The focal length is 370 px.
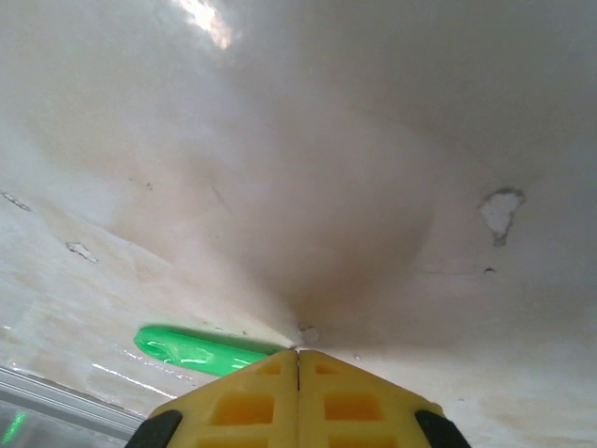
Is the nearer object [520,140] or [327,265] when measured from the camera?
[520,140]

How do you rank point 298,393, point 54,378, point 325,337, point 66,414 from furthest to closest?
1. point 66,414
2. point 54,378
3. point 325,337
4. point 298,393

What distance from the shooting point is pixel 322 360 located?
82 mm

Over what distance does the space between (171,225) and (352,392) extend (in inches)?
1.82

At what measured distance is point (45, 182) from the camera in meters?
0.06

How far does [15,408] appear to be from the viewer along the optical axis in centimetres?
22.8

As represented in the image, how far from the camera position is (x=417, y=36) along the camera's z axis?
0.126 feet

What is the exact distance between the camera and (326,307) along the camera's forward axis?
80 millimetres

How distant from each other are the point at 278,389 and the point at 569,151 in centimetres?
6.0

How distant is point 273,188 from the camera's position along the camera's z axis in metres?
0.06

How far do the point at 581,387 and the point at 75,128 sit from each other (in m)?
0.12

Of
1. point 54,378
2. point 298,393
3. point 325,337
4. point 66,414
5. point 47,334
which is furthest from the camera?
point 66,414

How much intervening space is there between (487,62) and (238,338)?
8.5 cm

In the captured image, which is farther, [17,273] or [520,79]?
[17,273]

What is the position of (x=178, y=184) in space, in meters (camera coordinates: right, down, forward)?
(-0.019, -0.006, 0.060)

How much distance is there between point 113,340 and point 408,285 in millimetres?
95

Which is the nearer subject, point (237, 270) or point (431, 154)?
point (431, 154)

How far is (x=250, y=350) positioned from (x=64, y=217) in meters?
0.06

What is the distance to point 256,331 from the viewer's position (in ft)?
0.31

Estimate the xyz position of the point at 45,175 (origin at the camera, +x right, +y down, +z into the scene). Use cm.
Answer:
(-4.4, -0.8, 6.3)

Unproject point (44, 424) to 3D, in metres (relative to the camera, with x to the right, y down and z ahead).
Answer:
(-0.172, 0.136, 0.246)

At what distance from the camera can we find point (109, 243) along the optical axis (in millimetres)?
76

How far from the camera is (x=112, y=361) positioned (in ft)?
0.43
